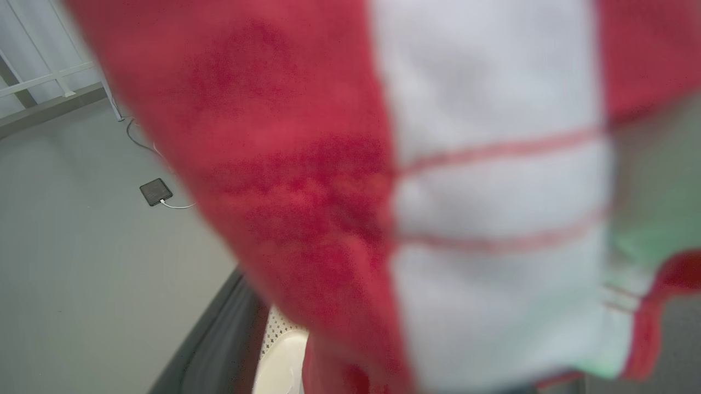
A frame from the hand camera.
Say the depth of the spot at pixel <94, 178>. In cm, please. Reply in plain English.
I'd say 112.9 centimetres.

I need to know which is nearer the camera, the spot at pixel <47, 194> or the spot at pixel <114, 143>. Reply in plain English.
The nearer one is the spot at pixel <47, 194>.

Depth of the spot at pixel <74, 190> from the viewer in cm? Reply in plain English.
Approximately 107.5 centimetres.

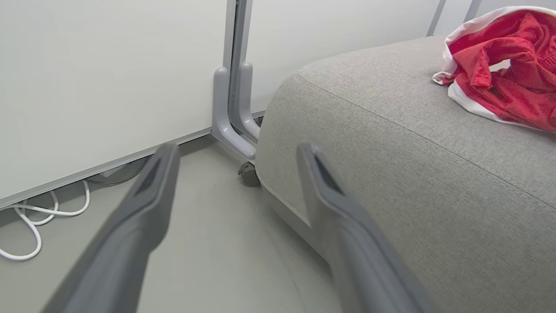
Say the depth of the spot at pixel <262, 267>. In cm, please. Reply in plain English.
I'd say 59.3 centimetres.

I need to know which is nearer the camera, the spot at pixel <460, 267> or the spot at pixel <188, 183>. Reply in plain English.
The nearer one is the spot at pixel <460, 267>.

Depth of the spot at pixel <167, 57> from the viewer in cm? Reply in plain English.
Approximately 60.4 centimetres.

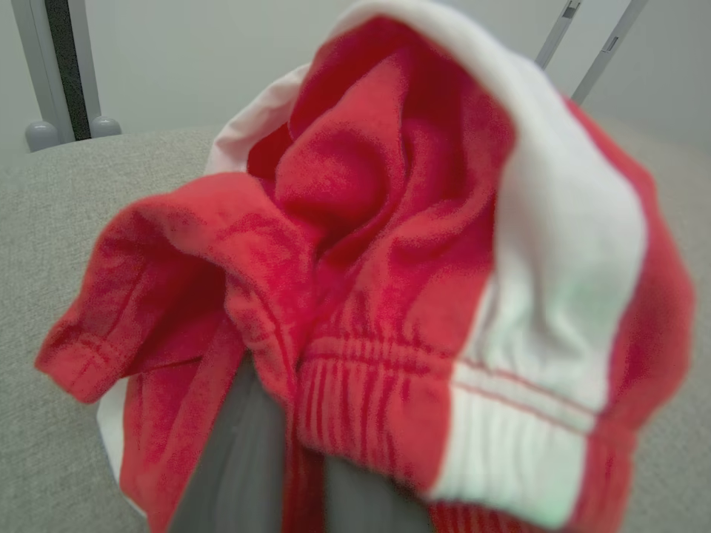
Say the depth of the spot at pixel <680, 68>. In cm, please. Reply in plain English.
I'd say 75.6 centimetres.

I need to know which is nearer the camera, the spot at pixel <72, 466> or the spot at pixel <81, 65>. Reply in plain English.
The nearer one is the spot at pixel <72, 466>.

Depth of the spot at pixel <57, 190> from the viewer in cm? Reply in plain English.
Approximately 19.1 centimetres.

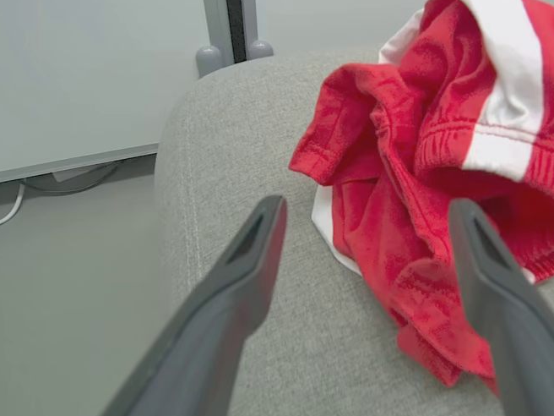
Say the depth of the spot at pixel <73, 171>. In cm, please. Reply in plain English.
I'd say 80.9 centimetres.

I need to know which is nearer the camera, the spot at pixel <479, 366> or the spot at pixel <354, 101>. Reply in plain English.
The nearer one is the spot at pixel <479, 366>.

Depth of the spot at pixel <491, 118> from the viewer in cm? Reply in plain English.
Approximately 12.5 centimetres.

